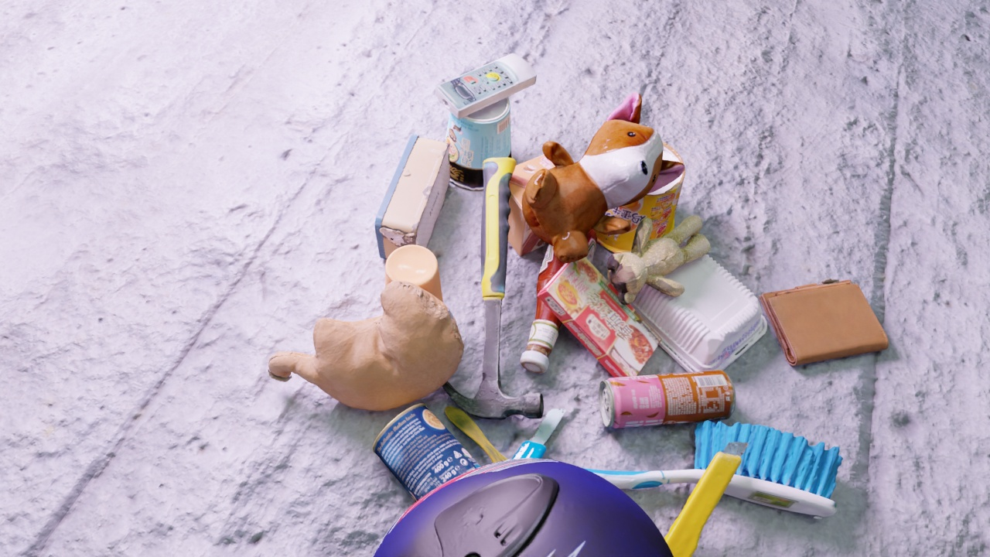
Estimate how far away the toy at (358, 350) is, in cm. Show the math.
Edges: (279, 380), (437, 298)
True span across the view ≈ 19.8 cm
Apparent span = sqrt((437 - 279)^2 + (380 - 298)^2) = 178 px
Focal length ≈ 710 px
Distance from the camera = focal length * true span / apparent span = 710 * 19.8 / 178 = 79.0 cm
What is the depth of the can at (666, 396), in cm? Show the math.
Edges: (600, 405), (735, 394)
True span across the view ≈ 15.6 cm
Apparent span = sqrt((735 - 600)^2 + (405 - 394)^2) = 135 px
Distance from the camera = focal length * true span / apparent span = 710 * 15.6 / 135 = 82.0 cm
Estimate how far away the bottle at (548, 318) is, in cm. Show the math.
Edges: (591, 238), (536, 373)
True span across the view ≈ 18.4 cm
Apparent span = sqrt((591 - 536)^2 + (373 - 238)^2) = 146 px
Distance from the camera = focal length * true span / apparent span = 710 * 18.4 / 146 = 89.5 cm
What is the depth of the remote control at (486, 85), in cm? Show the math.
Edges: (445, 103), (530, 65)
True span across the view ≈ 12.5 cm
Apparent span = sqrt((530 - 445)^2 + (103 - 65)^2) = 93 px
Distance from the camera = focal length * true span / apparent span = 710 * 12.5 / 93 = 95.4 cm
